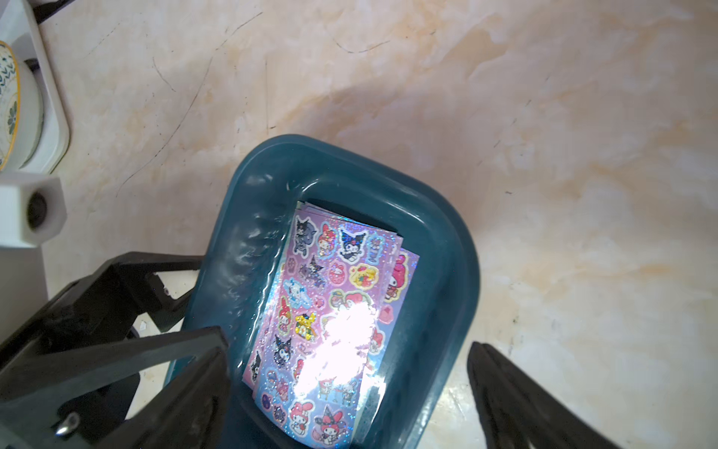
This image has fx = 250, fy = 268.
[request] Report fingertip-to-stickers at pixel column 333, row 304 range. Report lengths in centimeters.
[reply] roughly 10.7 centimetres
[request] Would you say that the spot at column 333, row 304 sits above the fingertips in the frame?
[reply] yes
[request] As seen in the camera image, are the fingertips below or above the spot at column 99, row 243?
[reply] below
